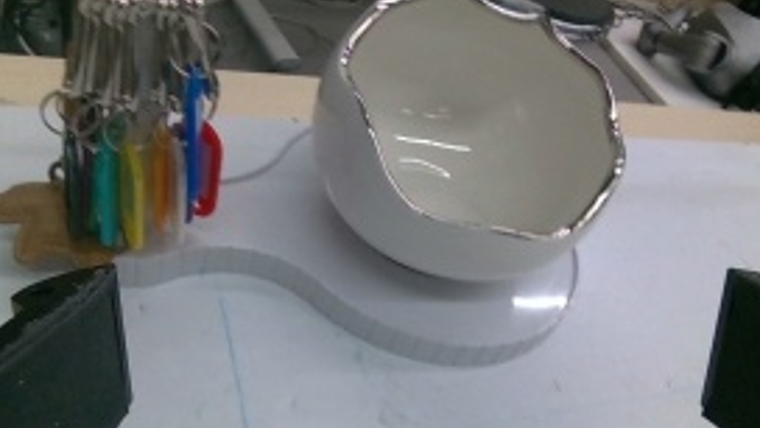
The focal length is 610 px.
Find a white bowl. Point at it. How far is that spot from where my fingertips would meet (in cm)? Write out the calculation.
Where the fingertips would meet: pixel (406, 297), depth ~ 11.4 cm
White bowl: pixel (470, 155), depth ~ 31.3 cm
Ahead = object depth - fingertip depth = 31.3 - 11.4 = 19.9 cm
Right of the fingertips ~ 5.0 cm
Down from the fingertips ~ -6.0 cm
Distance = sqrt(ahead**2 + right**2 + down**2) = sqrt(19.9**2 + 5.0**2 + (-6.0)**2) = 21.4 cm
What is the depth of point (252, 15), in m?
1.690
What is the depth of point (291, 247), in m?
0.275
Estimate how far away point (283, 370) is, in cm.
24.7
